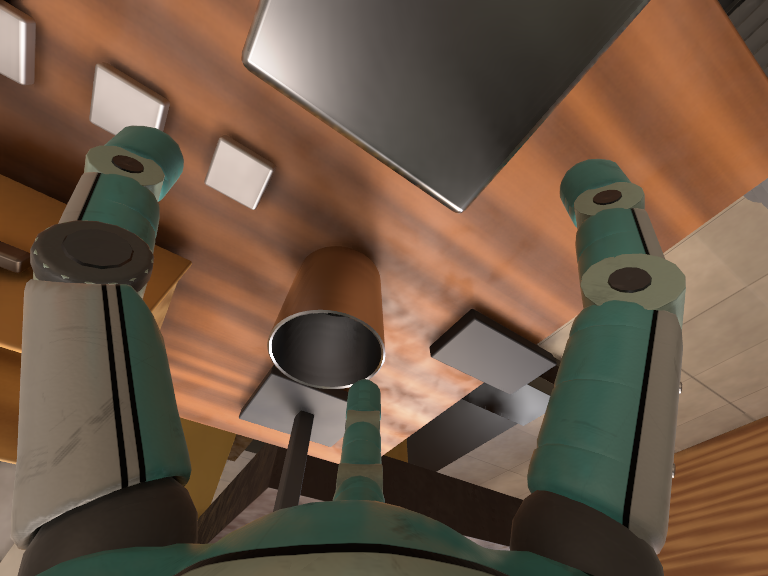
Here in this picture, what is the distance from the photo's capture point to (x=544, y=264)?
0.790 feet

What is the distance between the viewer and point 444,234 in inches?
8.88

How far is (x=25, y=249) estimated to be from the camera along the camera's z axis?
0.172 metres

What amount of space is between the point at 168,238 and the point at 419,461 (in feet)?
6.924

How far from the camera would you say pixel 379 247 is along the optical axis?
231 millimetres

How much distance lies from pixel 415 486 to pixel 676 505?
6.686 feet

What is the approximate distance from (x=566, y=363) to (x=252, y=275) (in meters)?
0.227

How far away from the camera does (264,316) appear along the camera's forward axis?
0.889 ft

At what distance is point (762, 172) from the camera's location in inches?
7.89

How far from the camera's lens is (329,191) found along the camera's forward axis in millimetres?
207

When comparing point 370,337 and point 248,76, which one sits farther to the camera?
point 370,337

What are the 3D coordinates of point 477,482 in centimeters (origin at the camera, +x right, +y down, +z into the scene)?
(65.9, 137.1, 232.2)

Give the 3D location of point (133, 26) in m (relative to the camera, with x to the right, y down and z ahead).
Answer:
(-0.119, -0.125, 0.157)

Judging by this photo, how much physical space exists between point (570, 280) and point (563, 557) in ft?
0.793

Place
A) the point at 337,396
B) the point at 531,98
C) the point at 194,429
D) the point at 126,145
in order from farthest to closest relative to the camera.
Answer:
the point at 194,429, the point at 337,396, the point at 126,145, the point at 531,98

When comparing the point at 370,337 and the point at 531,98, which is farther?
the point at 370,337

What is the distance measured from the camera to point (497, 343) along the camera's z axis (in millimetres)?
273

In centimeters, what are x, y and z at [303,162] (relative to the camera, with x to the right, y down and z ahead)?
(-4.8, -7.5, 19.6)

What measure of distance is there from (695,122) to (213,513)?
4.813 feet

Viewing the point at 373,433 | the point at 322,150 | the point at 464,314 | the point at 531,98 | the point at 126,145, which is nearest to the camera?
the point at 531,98

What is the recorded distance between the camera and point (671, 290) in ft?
0.205

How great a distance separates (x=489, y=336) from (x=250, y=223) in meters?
0.199

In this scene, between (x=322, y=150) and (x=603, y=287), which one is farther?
(x=322, y=150)
